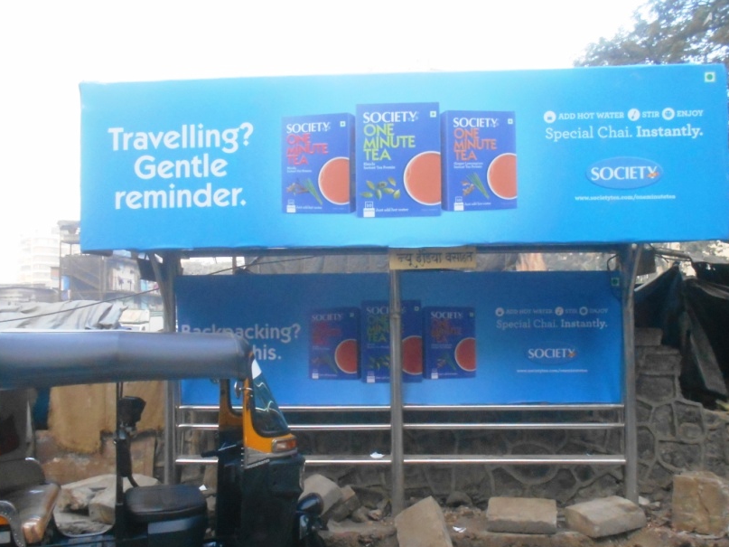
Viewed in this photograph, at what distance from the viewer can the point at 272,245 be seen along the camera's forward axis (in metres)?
5.87

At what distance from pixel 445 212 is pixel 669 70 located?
2.18 meters

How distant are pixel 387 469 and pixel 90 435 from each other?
312 centimetres

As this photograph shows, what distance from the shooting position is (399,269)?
19.8ft

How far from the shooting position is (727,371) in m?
7.47

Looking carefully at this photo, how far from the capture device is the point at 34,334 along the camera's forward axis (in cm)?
423

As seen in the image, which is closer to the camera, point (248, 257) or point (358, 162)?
point (358, 162)

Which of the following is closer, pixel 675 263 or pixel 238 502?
pixel 238 502

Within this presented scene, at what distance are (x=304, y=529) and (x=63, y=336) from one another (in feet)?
6.90

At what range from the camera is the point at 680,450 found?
21.6 ft

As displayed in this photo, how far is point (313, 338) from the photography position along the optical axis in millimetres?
6684

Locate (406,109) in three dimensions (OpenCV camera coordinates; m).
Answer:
(0.36, -1.36, 6.04)

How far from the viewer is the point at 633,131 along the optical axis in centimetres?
587

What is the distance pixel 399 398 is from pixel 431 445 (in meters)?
0.86

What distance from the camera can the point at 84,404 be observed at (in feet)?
24.6

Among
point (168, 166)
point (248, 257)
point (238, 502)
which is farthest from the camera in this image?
point (248, 257)

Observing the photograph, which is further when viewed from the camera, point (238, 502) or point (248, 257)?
point (248, 257)

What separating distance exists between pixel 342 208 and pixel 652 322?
3.69 metres

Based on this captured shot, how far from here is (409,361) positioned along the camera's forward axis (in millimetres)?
6564

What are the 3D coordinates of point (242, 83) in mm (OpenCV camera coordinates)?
(-1017, -1586, 6123)

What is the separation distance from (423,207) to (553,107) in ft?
4.47

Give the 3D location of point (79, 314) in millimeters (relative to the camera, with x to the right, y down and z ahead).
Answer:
(-5249, 753, 13453)

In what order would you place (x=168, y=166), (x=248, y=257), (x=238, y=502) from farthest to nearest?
(x=248, y=257)
(x=168, y=166)
(x=238, y=502)
